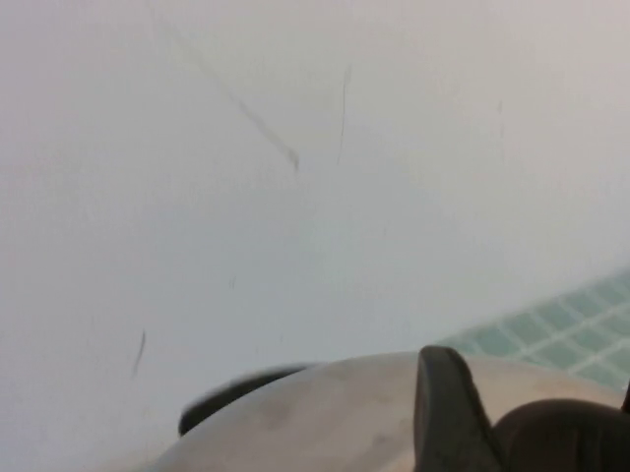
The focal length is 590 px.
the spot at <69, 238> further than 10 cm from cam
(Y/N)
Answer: Y.
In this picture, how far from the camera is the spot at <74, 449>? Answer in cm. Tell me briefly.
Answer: The estimated depth of the spot at <74, 449> from the camera is 39.6 cm.
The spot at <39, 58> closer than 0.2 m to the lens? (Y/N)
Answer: N.
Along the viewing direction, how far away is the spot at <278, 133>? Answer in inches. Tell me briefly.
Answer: Looking through the camera, the spot at <278, 133> is about 14.7 in away.
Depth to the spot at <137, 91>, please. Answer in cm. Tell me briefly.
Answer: The camera is separated from the spot at <137, 91> by 33.1 cm.
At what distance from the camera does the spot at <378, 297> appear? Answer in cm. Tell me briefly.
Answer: Measured from the camera, the spot at <378, 297> is 46.5 cm away.
